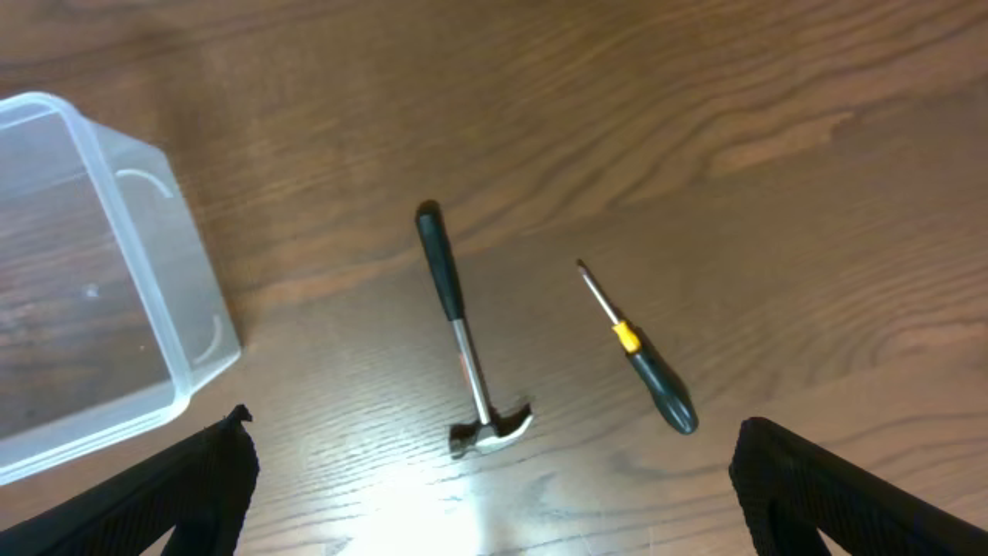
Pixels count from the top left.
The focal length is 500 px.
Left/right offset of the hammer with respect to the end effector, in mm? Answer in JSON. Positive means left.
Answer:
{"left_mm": 4}
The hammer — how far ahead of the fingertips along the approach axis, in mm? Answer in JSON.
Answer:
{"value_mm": 219}
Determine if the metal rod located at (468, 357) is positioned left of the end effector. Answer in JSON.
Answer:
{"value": true}
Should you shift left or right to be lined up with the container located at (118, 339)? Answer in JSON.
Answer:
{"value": "left"}
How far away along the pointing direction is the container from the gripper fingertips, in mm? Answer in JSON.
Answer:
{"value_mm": 237}
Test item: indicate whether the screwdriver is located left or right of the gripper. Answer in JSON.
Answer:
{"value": "right"}
